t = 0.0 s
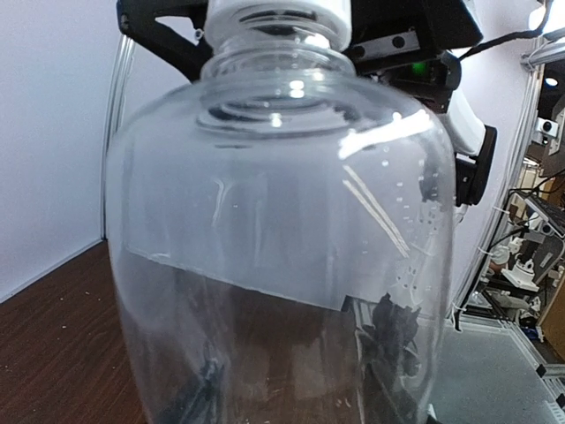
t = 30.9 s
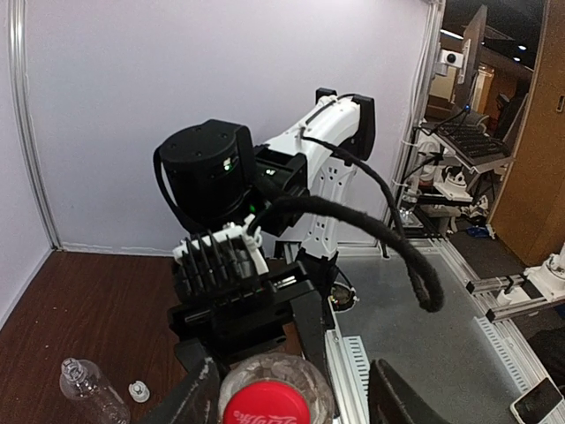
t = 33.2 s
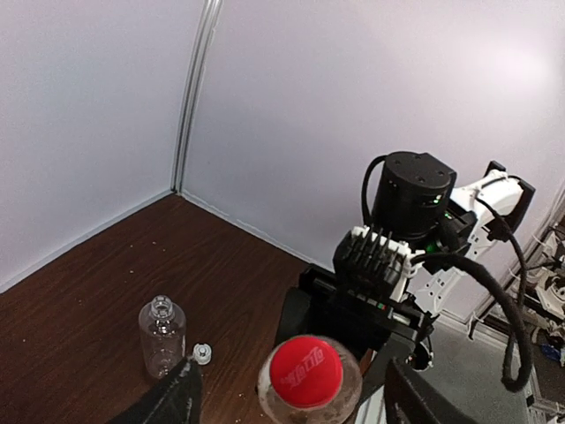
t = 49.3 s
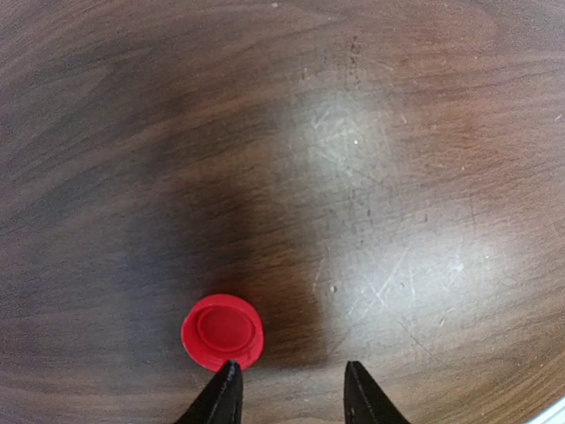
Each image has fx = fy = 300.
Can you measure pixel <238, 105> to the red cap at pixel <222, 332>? about 8.9 cm
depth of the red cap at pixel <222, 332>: about 11.2 cm
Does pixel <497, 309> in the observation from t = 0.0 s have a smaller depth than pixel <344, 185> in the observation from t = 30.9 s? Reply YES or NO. NO
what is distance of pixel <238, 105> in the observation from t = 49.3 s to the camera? about 10.5 cm
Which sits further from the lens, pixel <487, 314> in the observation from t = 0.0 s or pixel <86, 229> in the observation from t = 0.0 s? pixel <487, 314> in the observation from t = 0.0 s
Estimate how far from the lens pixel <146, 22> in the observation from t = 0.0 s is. about 8.1 cm
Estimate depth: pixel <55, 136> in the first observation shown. about 49.0 cm
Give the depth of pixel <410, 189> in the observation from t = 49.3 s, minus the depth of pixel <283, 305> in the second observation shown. -6.5 cm
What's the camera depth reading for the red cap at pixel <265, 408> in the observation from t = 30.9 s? about 8.1 cm
